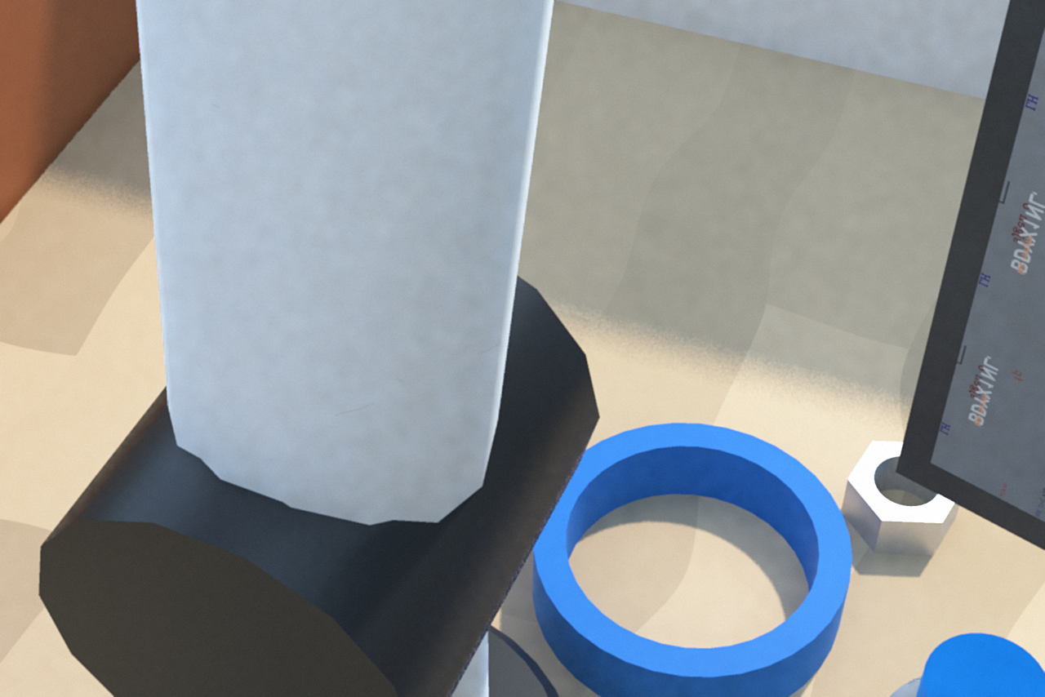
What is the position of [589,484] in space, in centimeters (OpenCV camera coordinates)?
(2.1, 4.2, 57.0)

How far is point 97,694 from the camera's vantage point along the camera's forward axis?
54.4cm

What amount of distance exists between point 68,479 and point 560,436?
0.248m

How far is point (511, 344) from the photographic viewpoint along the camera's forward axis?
0.397 metres

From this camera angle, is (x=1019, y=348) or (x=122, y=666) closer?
(x=122, y=666)

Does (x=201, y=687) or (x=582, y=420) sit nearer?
(x=201, y=687)

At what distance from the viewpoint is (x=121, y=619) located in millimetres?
383

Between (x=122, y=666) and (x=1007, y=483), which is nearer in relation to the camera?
(x=122, y=666)

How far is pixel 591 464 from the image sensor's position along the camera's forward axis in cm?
57.4

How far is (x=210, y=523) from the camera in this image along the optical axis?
350 mm

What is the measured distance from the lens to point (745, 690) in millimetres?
530

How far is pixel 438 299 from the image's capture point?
318 millimetres

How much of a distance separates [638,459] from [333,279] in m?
0.286

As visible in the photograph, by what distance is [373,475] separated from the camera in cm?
34.7

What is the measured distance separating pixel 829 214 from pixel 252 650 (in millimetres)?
380

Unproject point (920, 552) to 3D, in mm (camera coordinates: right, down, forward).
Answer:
(125, 64, 580)

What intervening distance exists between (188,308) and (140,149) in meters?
0.399

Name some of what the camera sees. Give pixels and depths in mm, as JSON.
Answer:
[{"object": "nut", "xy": [887, 517], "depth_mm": 570}]
